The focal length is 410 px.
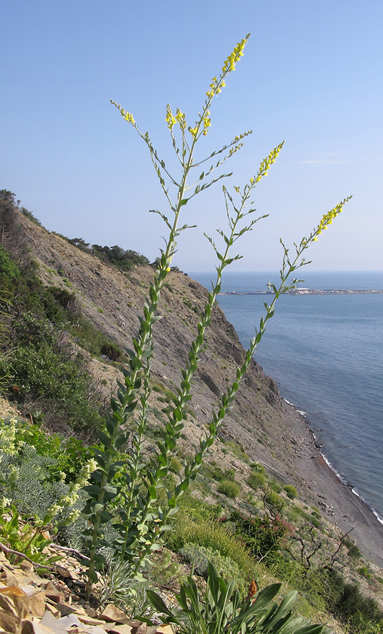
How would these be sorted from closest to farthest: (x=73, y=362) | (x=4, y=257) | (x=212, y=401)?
1. (x=73, y=362)
2. (x=4, y=257)
3. (x=212, y=401)

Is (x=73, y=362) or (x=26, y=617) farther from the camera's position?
(x=73, y=362)

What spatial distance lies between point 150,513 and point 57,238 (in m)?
29.2

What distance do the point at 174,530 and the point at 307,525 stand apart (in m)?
12.6

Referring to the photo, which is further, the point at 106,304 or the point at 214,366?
the point at 214,366

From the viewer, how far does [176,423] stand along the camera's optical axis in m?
2.37

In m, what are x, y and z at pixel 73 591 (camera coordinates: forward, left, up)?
(2.46, 0.70, -1.64)

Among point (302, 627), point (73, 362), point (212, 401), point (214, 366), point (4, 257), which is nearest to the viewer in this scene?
point (302, 627)

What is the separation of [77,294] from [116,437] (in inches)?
853

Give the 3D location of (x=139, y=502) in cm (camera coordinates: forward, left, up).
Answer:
(247, 31, -111)

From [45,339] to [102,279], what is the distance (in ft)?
64.4

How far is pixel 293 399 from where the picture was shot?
46.3m

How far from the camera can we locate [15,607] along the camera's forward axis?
1.74m

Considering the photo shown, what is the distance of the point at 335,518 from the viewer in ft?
78.9

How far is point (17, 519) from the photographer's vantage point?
2465mm

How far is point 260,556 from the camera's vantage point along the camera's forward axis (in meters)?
6.21

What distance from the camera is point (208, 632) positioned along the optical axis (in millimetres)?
2318

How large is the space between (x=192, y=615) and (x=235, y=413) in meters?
30.0

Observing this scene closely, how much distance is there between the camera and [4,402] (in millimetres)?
6719

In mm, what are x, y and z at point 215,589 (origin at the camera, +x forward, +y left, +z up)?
(2445, -144, -1611)

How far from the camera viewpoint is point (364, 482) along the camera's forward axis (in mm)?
29672

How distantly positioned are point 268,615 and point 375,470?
108 feet

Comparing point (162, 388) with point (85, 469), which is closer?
point (85, 469)
